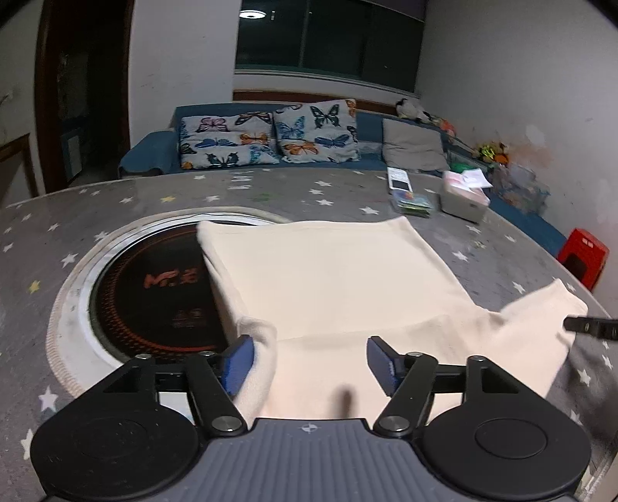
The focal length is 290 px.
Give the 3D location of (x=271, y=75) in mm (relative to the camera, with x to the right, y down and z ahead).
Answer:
(-325, -1644, 1992)

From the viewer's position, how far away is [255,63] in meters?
2.098

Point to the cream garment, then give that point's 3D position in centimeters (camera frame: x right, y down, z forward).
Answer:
(328, 278), at (1.8, 0.7, 27.4)

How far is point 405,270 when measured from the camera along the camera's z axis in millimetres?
295

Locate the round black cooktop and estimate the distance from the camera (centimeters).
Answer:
(155,294), 24.1 centimeters

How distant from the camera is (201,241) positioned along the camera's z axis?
0.963 ft

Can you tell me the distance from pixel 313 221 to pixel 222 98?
6.115ft

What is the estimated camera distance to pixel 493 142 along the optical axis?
1.893 meters

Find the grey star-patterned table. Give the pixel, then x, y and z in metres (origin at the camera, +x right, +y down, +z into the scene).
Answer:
(116, 201), at (-0.321, -0.116, 0.387)

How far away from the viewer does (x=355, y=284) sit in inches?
10.69

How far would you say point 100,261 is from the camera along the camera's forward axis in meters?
0.264

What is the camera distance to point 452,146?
2.191 m

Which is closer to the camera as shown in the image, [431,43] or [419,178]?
[419,178]

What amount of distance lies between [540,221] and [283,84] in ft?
7.479

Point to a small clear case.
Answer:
(411, 201)

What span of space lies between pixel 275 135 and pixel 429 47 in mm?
2204

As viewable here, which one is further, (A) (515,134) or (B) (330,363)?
(A) (515,134)

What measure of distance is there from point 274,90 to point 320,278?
7.312 ft

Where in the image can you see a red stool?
[583, 255]

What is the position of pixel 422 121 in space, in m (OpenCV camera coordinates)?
(0.984, -1.319, 2.139)

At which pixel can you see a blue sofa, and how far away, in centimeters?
(155, 147), 117.6 centimeters

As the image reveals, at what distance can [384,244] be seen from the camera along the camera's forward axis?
1.096ft

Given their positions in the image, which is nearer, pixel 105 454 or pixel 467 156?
pixel 105 454
